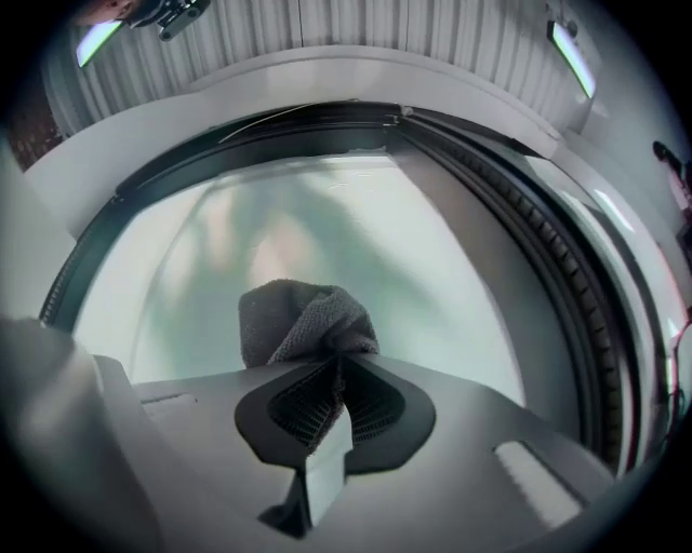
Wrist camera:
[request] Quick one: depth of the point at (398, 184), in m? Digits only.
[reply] 0.247
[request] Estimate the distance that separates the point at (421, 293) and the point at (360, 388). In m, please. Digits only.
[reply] 0.097
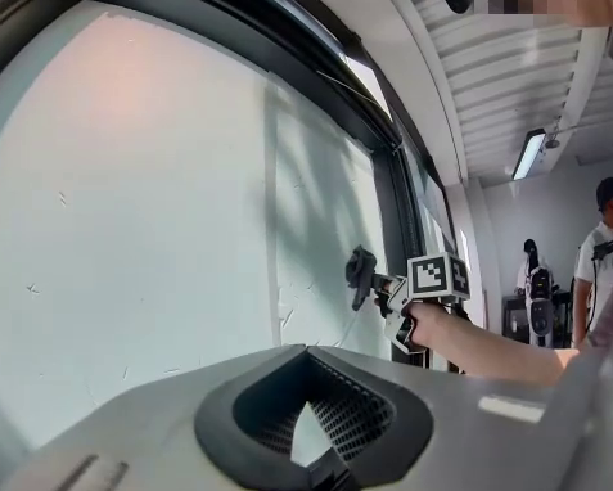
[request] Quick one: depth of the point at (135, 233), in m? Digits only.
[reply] 0.149
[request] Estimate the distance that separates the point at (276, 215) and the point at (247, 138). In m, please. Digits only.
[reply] 0.126
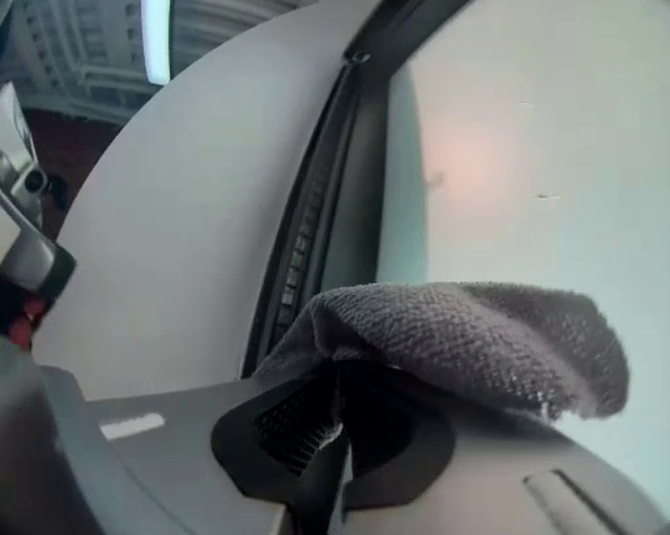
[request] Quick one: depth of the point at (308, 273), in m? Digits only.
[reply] 0.162
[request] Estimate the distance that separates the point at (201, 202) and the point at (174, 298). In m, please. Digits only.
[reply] 0.116
